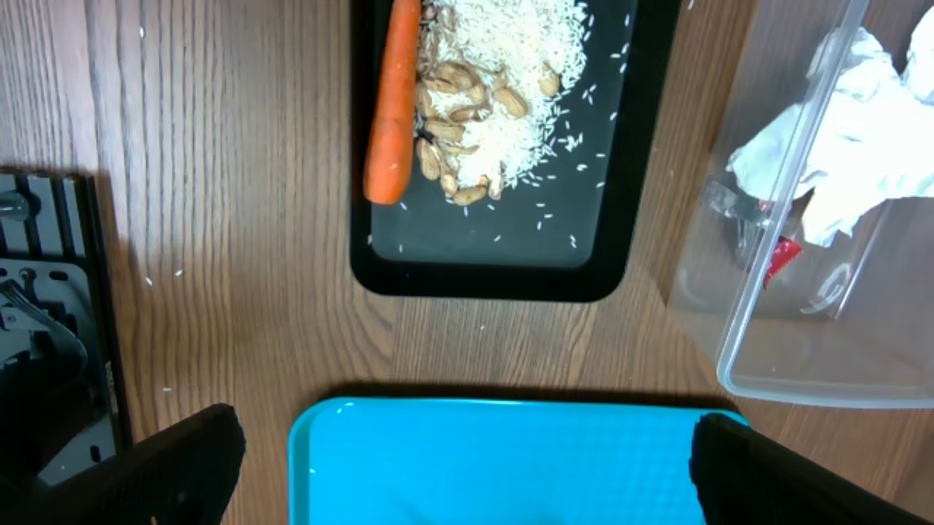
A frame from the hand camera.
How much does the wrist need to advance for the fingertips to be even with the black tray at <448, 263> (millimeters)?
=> ~249 millimetres
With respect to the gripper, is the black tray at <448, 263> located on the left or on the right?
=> left
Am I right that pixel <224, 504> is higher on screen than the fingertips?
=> no
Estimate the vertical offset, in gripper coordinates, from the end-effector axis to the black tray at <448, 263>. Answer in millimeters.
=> down 83 millimetres
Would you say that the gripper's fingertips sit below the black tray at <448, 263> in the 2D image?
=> yes
